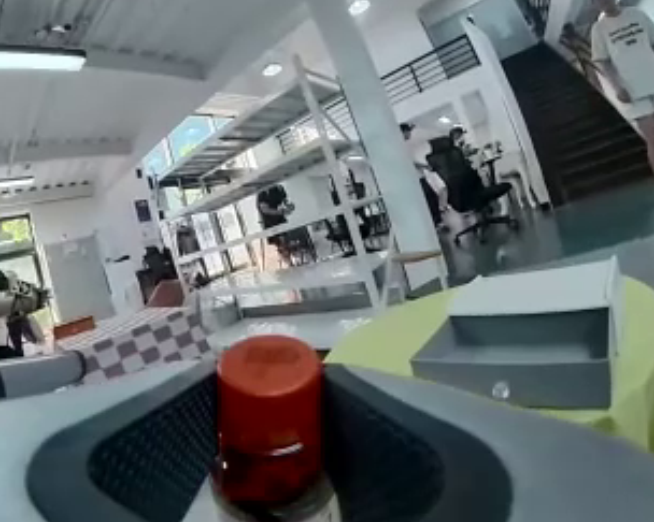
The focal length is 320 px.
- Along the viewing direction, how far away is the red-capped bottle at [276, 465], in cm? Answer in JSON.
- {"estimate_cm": 9.4}
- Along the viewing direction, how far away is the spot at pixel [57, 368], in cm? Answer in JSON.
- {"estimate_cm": 18.6}
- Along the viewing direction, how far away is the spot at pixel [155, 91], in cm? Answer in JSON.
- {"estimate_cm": 289.9}
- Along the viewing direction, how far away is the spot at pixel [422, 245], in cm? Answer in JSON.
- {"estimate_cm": 213.1}
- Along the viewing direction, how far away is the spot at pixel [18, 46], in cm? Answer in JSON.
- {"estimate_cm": 118.3}
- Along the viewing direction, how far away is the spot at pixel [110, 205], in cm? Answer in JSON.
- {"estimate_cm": 486.6}
